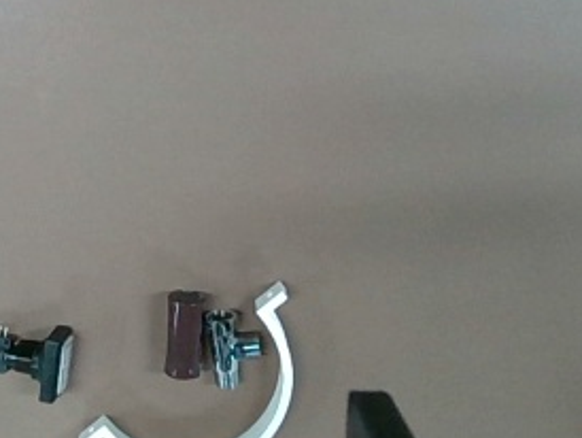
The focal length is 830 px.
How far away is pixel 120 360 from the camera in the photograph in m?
0.65

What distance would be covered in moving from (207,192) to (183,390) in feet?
0.52

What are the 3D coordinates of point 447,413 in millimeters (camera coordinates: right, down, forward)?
(119, 151, 698)

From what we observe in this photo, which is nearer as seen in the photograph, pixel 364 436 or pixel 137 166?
pixel 364 436

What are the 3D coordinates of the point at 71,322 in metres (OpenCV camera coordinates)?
(-0.171, 0.081, 0.634)

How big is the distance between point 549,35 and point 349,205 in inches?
7.65

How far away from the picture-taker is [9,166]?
1.963ft

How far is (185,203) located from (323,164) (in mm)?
108

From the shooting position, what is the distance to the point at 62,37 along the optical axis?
0.58 metres

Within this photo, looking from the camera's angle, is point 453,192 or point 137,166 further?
point 453,192

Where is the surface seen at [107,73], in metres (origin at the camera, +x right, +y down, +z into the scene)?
(-0.136, -0.107, 0.593)

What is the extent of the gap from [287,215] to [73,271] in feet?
0.56

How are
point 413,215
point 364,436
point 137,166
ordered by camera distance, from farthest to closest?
point 413,215, point 137,166, point 364,436

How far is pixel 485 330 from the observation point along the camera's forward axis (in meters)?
0.69

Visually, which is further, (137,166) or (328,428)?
(328,428)

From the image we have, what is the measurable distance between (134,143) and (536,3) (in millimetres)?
316

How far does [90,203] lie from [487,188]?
0.30 metres

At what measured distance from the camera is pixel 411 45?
0.62 m

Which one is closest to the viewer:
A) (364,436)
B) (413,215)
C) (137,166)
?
(364,436)

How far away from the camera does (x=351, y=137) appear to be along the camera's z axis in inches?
24.94

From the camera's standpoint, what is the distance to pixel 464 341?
68.6cm

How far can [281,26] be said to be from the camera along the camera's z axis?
0.61 metres

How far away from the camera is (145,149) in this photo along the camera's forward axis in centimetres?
61.1
